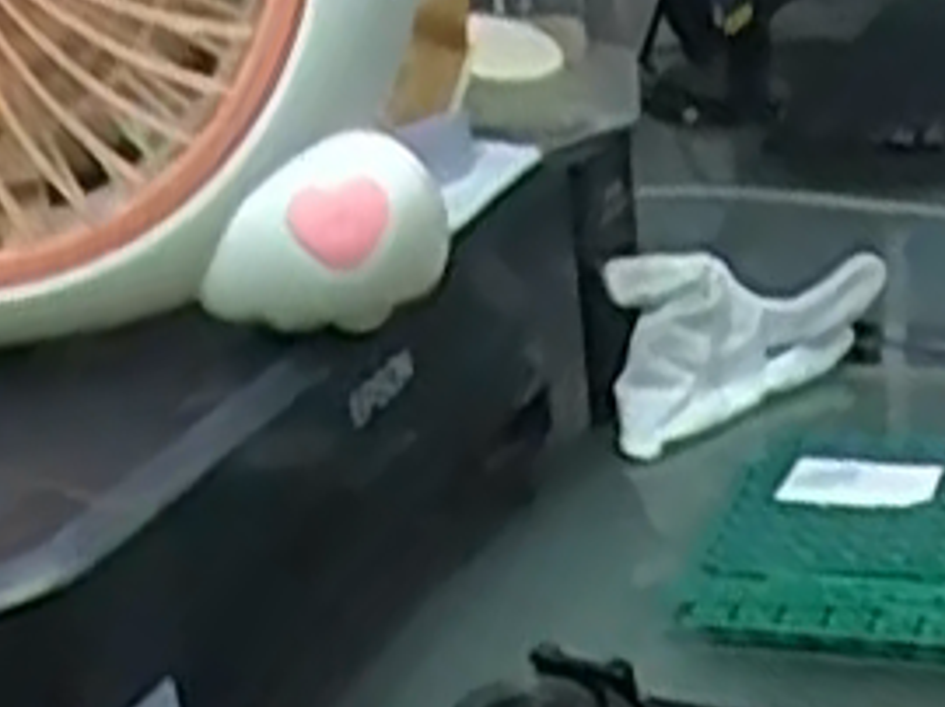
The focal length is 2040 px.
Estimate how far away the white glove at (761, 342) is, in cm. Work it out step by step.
Edge pixels: (601, 277), (886, 277)
True size: about 11.9 cm
Size in the image = 886 - 601 = 285 px
Depth = focal length * true size / size in the image = 2040 * 11.9 / 285 = 85.2 cm
